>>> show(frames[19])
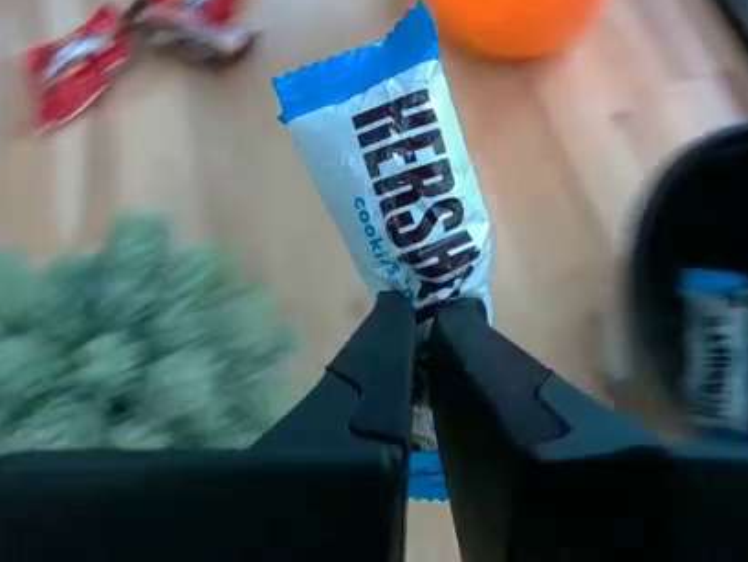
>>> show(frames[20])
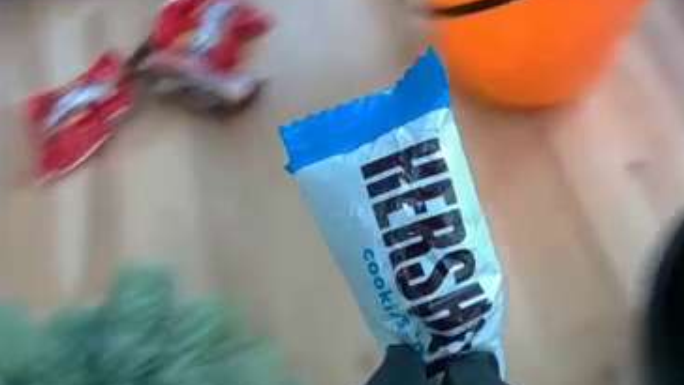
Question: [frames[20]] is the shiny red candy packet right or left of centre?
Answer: Left.

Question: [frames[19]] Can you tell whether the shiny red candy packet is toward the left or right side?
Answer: Left.

